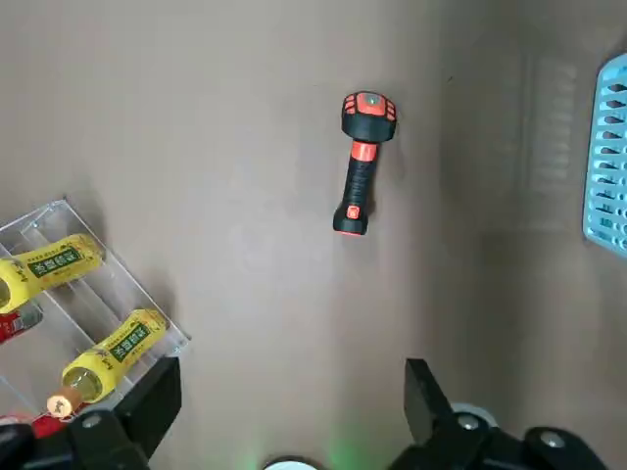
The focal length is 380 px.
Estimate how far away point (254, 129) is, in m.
0.563
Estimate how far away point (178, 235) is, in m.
0.608
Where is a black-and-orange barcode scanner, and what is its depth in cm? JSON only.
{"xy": [360, 162], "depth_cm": 49.1}
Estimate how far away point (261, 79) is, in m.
0.546
